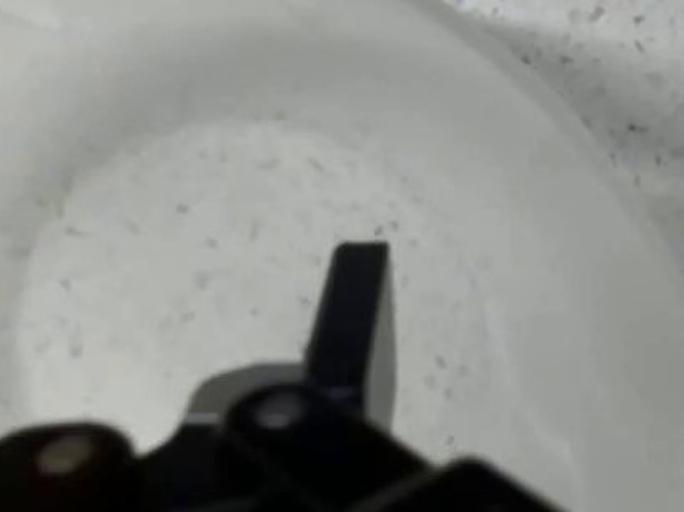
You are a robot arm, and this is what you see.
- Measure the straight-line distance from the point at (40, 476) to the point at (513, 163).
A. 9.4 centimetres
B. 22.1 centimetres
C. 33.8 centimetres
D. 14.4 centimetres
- D
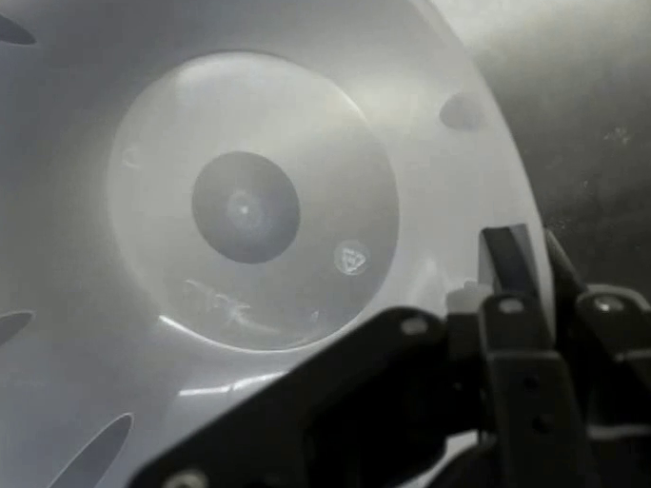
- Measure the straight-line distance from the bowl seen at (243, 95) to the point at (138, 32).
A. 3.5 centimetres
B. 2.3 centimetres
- A
